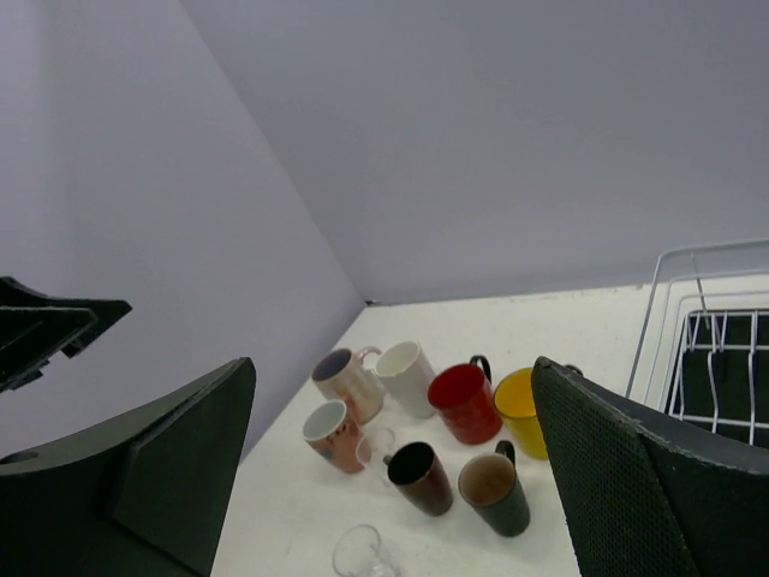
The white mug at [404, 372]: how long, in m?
~0.128 meters

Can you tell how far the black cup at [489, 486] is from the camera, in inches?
~22.1 inches

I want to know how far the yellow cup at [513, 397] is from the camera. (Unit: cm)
~63.9 centimeters

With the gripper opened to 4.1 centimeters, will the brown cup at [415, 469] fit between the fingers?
no

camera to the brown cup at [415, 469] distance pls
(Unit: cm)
~62.5 centimeters

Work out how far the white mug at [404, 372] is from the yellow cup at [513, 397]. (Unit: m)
~0.167 meters

